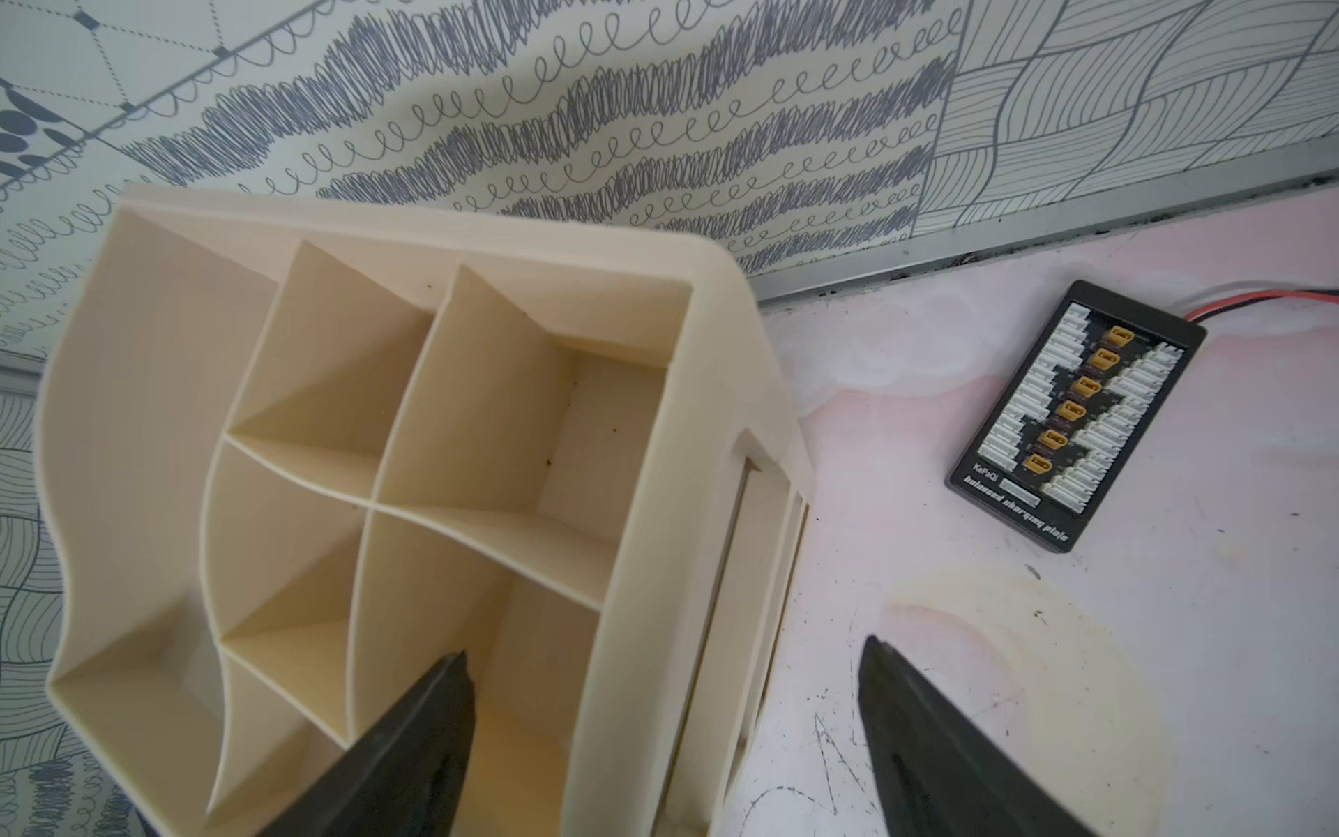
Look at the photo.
Pick the nearer of the black connector board and the cream organizer.
1. the cream organizer
2. the black connector board
=> 1
What is the longest dimension of the black connector board?
1. 143 millimetres
2. 303 millimetres
=> 1
Based on this photo, what's the distance between the black connector board at pixel (1076, 408) and the cream organizer at pixel (402, 437)?
1. 520 millimetres
2. 343 millimetres
3. 788 millimetres
4. 227 millimetres
=> 2
